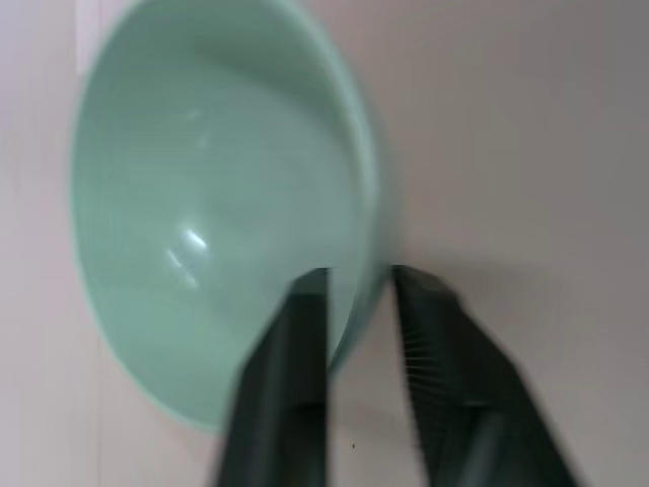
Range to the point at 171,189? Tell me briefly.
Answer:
It's about 0.158 meters away.
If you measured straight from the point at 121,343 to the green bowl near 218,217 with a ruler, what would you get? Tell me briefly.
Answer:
About 0.059 meters.
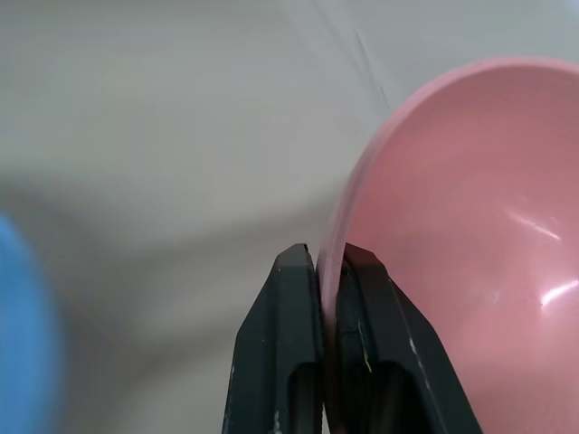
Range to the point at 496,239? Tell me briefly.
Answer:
It's about 0.132 meters away.
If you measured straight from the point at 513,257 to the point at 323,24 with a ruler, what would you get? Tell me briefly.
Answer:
About 0.242 meters.
